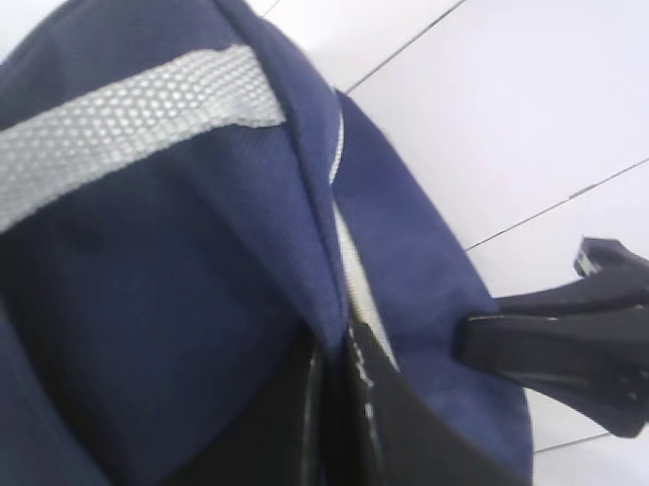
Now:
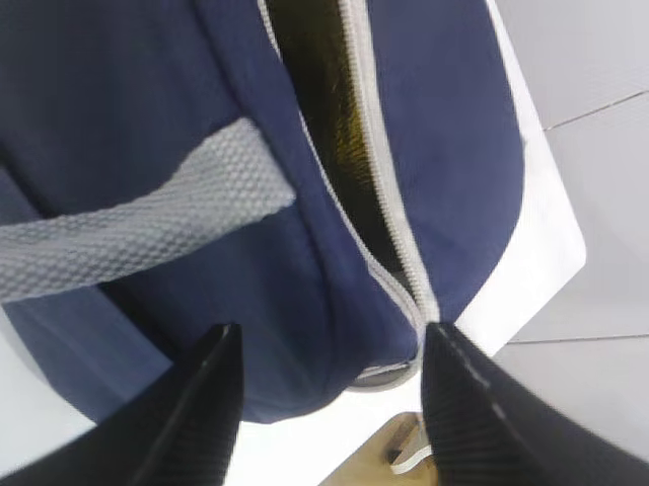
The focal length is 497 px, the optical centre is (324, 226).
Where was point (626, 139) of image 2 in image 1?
[509, 268]
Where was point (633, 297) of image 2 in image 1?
[546, 410]
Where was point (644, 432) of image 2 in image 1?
out of view
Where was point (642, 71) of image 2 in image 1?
[510, 211]
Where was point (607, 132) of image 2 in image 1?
[493, 262]
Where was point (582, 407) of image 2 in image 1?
out of view
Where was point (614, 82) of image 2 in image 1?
[489, 221]
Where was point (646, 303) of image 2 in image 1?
[558, 414]
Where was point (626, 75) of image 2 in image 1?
[498, 215]
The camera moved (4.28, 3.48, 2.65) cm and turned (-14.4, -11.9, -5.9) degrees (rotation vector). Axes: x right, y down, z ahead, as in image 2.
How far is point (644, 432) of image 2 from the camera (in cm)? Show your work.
Same point in image 1: out of view, so can't triangulate
Depth by eye ≈ 74.9 cm
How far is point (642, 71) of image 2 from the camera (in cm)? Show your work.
Same point in image 1: (510, 211)
Lens distortion: small
Without the rotation = (510, 211) rotated by (14.4, 11.9, 5.9) degrees = (658, 101)
Shift in y = 101 - 71 = 30 px
Pixels from centre = 101 - 226 = -125 px
Depth = (focal length · move down - pixels from centre · move ahead) / shift = (497 · 3.48 - (-125) · 2.65) / 30 = (1729.56 - (-331.25)) / 30 = 2060.81 / 30 = 68.7 cm
